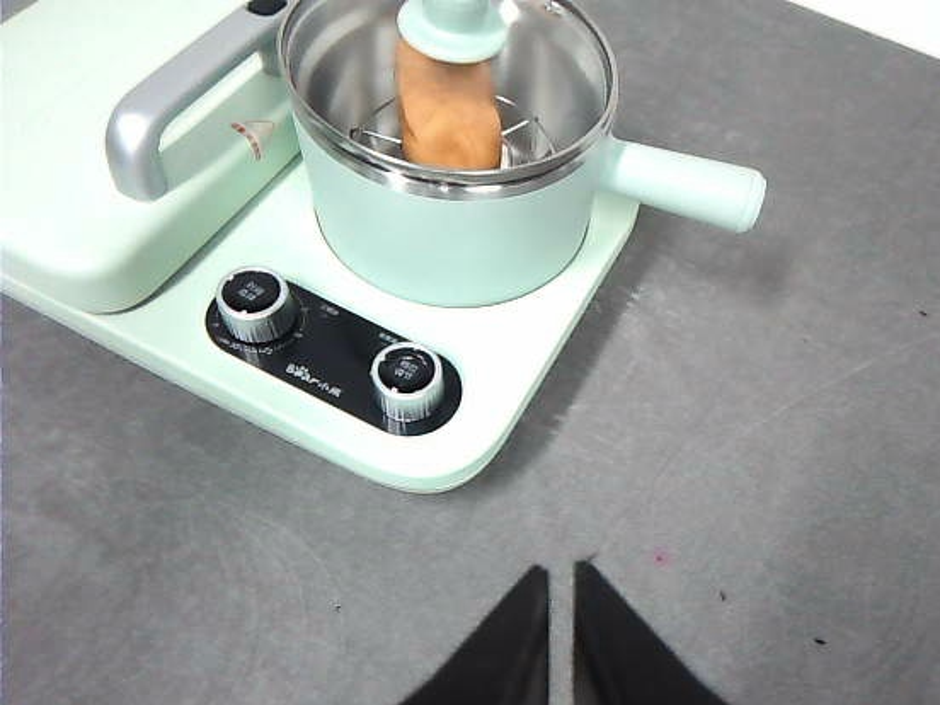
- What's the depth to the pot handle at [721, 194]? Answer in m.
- Approximately 0.383 meters.
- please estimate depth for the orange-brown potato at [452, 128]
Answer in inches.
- Approximately 14.4 inches.
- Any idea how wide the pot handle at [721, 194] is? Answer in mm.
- Approximately 29 millimeters.
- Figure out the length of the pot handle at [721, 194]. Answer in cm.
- Approximately 8.0 centimeters.
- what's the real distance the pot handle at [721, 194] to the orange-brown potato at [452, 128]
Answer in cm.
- Approximately 13.5 centimeters.
